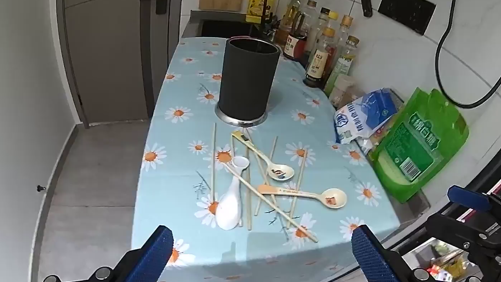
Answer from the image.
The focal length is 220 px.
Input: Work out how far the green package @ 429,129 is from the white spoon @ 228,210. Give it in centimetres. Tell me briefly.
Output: Taking depth into account, the green package @ 429,129 and the white spoon @ 228,210 are 39.2cm apart.
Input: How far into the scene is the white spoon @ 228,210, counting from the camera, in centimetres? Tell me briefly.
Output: The camera sees the white spoon @ 228,210 at a depth of 30.3cm.
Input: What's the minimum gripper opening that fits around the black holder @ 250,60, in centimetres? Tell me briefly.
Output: A gripper closing on the black holder @ 250,60 needs an opening of about 9.9cm.
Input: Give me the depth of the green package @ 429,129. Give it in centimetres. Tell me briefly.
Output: The camera sees the green package @ 429,129 at a depth of 33.6cm.
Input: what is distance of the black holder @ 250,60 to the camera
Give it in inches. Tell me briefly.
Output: From the lens, the black holder @ 250,60 is about 14.0in away.
